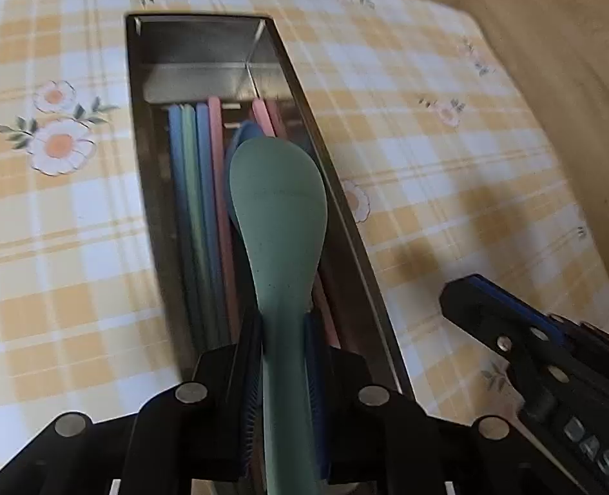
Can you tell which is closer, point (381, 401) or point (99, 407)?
point (381, 401)

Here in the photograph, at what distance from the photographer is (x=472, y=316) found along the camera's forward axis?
15.3cm

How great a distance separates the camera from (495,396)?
240 millimetres

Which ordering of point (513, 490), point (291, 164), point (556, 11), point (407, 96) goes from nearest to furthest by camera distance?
point (513, 490) → point (291, 164) → point (407, 96) → point (556, 11)

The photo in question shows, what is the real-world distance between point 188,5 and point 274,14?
0.076m

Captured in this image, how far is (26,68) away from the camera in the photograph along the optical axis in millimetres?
188

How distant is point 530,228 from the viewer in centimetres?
32.7

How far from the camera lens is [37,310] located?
0.152 meters

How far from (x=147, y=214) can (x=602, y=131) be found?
0.486m

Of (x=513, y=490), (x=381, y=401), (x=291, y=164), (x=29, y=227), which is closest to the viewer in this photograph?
(x=513, y=490)

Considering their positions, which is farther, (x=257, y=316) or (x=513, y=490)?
(x=257, y=316)

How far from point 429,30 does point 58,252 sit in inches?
17.28

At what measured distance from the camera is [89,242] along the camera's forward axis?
0.174 m

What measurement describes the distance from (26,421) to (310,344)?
0.138 m

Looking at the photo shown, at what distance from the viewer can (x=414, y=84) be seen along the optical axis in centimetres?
33.4

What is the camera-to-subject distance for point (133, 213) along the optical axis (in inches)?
7.44

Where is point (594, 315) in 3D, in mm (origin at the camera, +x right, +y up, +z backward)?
(305, -77, -331)

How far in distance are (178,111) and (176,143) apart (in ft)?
0.074

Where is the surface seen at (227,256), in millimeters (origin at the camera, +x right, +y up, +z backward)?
(-39, -5, -196)

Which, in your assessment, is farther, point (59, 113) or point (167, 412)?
point (59, 113)

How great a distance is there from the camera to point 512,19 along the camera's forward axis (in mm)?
419

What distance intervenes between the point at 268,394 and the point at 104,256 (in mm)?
112

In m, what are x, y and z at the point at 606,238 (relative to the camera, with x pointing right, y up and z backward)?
(0.370, 0.002, -0.381)
